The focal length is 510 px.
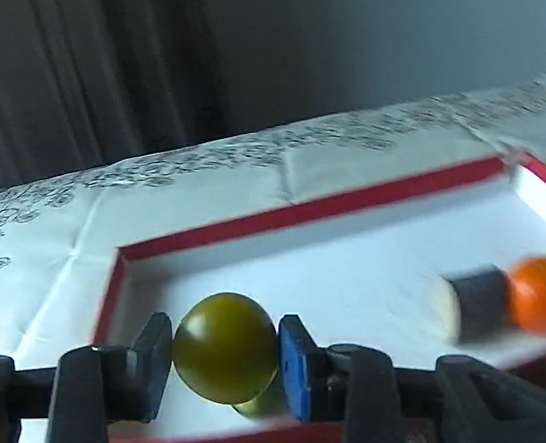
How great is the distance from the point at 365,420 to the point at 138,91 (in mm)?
1137

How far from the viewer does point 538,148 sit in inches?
17.57

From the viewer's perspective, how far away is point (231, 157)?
22.32 inches

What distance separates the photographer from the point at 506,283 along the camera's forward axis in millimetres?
252

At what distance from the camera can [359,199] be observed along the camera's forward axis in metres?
0.37

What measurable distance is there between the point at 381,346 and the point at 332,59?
102.0cm

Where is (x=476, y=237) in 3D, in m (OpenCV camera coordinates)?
(0.143, 0.012, 0.340)

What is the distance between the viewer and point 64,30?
2.719 feet

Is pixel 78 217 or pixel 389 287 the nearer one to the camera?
pixel 389 287

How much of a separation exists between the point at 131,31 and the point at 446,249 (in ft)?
3.22

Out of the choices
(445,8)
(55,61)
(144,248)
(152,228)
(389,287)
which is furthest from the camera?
(445,8)

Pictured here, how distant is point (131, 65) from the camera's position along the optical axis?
3.597ft

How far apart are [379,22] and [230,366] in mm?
1108

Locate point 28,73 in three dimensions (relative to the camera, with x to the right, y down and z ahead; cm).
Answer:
(-40.9, -24.9, 77.0)

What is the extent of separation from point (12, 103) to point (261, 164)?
1.554ft

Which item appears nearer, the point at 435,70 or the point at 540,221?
the point at 540,221

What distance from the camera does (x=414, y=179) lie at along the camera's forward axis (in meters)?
0.37

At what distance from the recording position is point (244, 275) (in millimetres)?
355

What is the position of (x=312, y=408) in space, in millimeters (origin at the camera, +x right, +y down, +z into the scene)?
(9, 40, 104)

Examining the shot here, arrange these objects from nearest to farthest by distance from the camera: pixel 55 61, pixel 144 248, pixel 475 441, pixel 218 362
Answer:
pixel 475 441, pixel 218 362, pixel 144 248, pixel 55 61

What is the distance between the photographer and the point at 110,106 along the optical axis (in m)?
0.95

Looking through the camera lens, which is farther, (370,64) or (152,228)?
(370,64)

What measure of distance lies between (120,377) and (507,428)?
0.07 m
